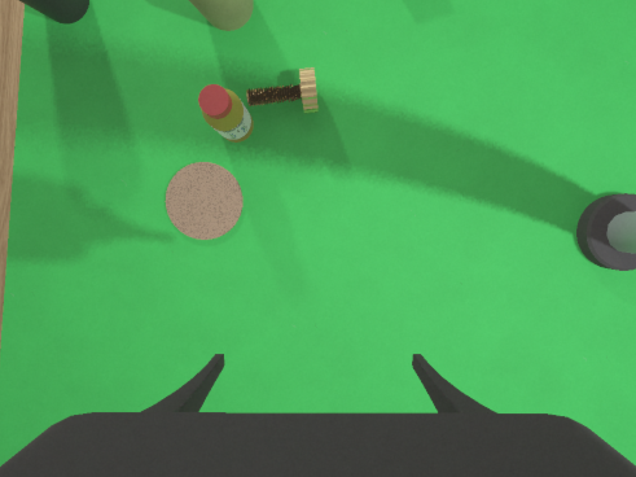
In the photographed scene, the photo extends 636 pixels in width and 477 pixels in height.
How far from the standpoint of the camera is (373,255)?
0.455 metres

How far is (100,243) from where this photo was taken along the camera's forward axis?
46.0 centimetres

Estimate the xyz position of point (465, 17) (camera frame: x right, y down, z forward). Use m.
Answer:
(0.176, -0.263, 0.441)

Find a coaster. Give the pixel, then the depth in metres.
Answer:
[204,200], 0.452 metres

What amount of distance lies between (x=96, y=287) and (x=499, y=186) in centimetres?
51.3

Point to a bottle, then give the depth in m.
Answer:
[226, 113], 0.367 m

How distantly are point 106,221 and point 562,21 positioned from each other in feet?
1.971

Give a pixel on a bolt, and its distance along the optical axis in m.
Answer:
(288,92), 0.418 m

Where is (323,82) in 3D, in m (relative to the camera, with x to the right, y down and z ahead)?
(0.006, -0.189, 0.447)

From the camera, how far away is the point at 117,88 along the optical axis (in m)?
0.452

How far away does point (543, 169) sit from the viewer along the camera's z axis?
0.447 m

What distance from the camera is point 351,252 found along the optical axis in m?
0.455

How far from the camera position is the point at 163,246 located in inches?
18.07

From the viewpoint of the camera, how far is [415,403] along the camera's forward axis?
18.15 inches

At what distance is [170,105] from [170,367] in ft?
1.067

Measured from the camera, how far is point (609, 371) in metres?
0.455

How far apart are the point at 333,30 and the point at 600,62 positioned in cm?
31.9
